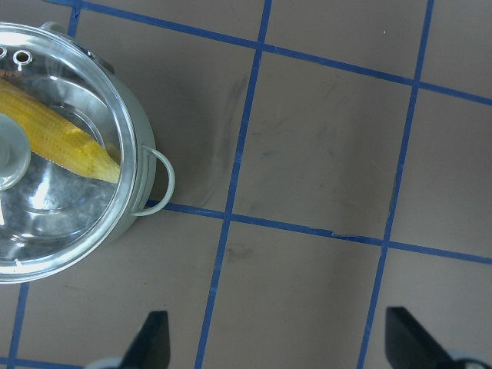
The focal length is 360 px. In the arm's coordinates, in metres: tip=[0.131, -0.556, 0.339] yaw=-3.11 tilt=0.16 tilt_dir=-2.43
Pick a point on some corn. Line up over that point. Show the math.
Corn: at (54, 137)
Where the gripper would land: (227, 228)
Offset right in the picture ≈ -0.186 m
Offset up in the picture ≈ 0.114 m
Picture right, in the arm's axes = (cos(yaw), sin(yaw)) = (cos(-3.11), sin(-3.11)) = (-1.000, -0.032)
Picture up, in the arm's axes = (-sin(yaw), cos(yaw)) = (0.032, -1.000)
Move = offset right · picture right + offset up · picture up = -0.186 · (-1.000, -0.032) + 0.114 · (0.032, -1.000) = (0.190, -0.108) m
New position = tip + move = (0.131, -0.556) + (0.190, -0.108) = (0.321, -0.664) m
Distance to move = √(0.190² + (-0.108)²) = 0.219 m
Lined up before the move (within 0.02 m)? 0.219 ≥ 0.02, so no
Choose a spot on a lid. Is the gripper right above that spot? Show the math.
Lid: at (69, 155)
Where the gripper would land: (227, 228)
Offset right in the picture ≈ -0.172 m
Offset up in the picture ≈ 0.095 m
Picture right, in the arm's axes = (cos(yaw), sin(yaw)) = (cos(-3.11), sin(-3.11)) = (-1.000, -0.032)
Picture up, in the arm's axes = (-sin(yaw), cos(yaw)) = (0.032, -1.000)
Move = offset right · picture right + offset up · picture up = -0.172 · (-1.000, -0.032) + 0.095 · (0.032, -1.000) = (0.175, -0.089) m
New position = tip + move = (0.131, -0.556) + (0.175, -0.089) = (0.306, -0.645) m
Distance to move = √(0.175² + (-0.089)²) = 0.196 m
Lined up (within 0.02 m)? 0.196 ≥ 0.02, so no
